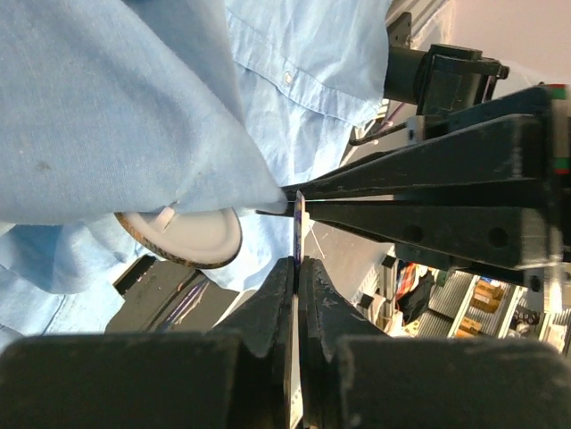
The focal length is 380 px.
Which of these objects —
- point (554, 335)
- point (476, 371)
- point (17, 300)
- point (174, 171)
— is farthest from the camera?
point (554, 335)

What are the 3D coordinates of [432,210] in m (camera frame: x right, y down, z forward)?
(0.057, -0.002, 0.145)

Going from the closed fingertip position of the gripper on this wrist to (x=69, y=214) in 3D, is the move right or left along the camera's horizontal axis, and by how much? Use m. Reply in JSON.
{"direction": "left", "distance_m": 0.067}

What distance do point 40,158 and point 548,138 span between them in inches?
5.95

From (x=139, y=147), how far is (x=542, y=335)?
14.522 ft

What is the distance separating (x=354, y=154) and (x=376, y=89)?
10.4 cm

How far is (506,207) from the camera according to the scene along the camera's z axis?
123 mm

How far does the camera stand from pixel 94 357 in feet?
0.11

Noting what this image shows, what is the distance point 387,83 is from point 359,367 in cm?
47.5

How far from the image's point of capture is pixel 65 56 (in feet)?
0.35

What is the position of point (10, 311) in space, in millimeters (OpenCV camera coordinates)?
(-134, 47, 193)

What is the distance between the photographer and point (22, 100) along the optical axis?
4.10 inches

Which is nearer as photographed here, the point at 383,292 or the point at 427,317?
the point at 383,292

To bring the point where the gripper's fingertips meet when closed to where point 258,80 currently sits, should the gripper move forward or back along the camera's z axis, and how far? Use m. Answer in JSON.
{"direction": "forward", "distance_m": 0.167}

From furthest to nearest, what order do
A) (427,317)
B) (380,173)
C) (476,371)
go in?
(427,317)
(380,173)
(476,371)

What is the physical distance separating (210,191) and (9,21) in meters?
0.07

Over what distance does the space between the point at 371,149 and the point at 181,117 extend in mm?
481

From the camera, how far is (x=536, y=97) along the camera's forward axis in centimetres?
12.3

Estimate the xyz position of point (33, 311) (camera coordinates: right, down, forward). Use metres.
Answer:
(-0.129, 0.050, 0.202)

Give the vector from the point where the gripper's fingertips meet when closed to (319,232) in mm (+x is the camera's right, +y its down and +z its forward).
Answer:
(41, 4, 370)

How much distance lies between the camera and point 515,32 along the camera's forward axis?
0.64m

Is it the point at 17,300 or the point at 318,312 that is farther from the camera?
the point at 17,300

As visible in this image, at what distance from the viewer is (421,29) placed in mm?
572

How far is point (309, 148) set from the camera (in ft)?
1.31

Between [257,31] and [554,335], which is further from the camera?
[554,335]

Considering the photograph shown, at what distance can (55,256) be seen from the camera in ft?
0.58

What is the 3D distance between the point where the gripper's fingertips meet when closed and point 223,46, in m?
0.11
